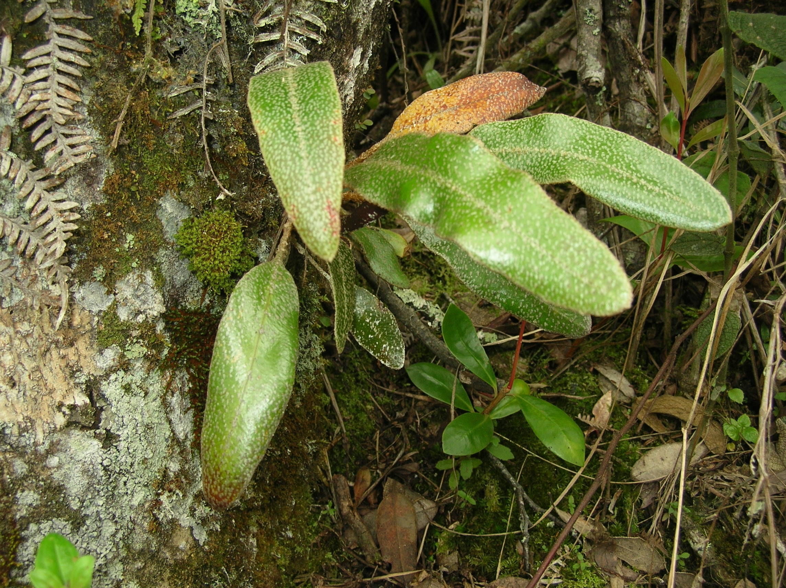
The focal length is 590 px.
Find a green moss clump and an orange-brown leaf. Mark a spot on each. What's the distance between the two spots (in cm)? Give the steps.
Green moss clump: at (215, 249), depth ≈ 22.5 cm
Orange-brown leaf: at (468, 103), depth ≈ 22.8 cm
Gap in the image plane ≈ 11.2 cm
Depth gap = 22.8 - 22.5 = 0.3 cm
Distance = √(gap in the image plane² + depth gap²) = √(11.2² + 0.3²) = 11.2 cm
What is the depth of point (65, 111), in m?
0.20
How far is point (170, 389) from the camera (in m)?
0.22
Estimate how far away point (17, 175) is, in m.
0.19
